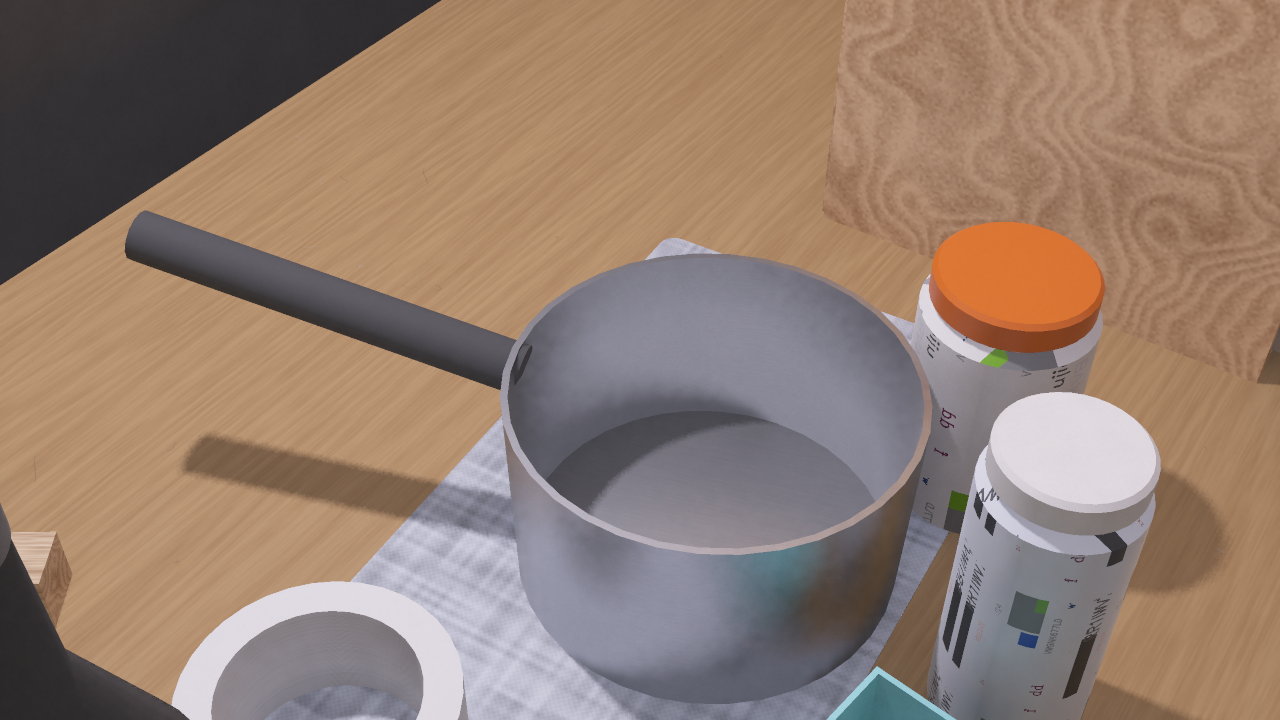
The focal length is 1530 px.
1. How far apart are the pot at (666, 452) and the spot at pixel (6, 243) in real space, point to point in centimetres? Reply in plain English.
It comes to 45 cm.
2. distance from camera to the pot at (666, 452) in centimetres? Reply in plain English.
I'd estimate 70 cm.
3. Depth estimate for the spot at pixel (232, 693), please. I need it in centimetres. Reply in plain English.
It's about 57 cm away.
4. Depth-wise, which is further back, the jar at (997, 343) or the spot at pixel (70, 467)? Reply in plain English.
The spot at pixel (70, 467) is deeper.
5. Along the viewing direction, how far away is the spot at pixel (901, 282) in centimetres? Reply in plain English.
Maybe 80 cm.
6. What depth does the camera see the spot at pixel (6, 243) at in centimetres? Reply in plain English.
Roughly 91 cm from the viewpoint.
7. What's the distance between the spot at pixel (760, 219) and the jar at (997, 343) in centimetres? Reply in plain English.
27 cm or so.
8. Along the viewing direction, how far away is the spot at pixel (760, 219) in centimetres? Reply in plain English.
The spot at pixel (760, 219) sits about 84 cm away.
